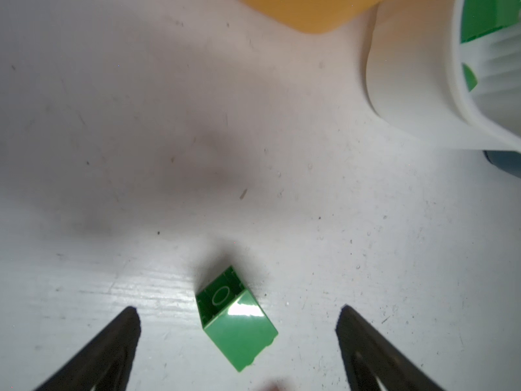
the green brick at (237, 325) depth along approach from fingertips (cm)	1.9
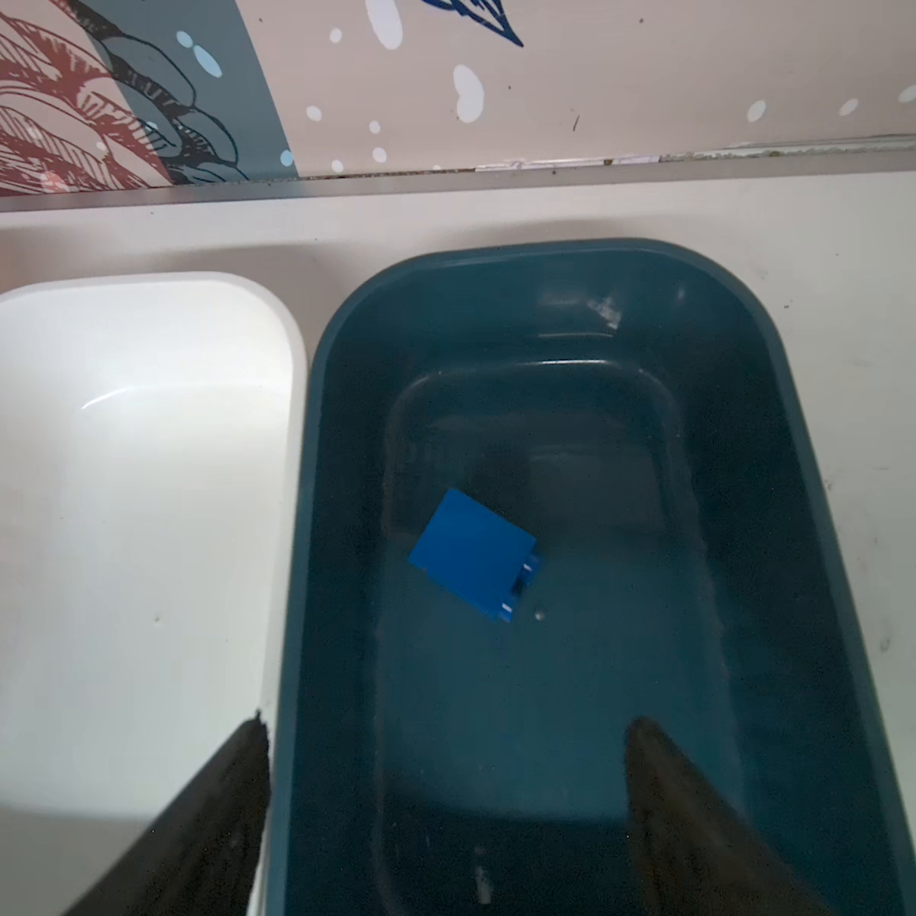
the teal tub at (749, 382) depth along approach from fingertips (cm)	11.1
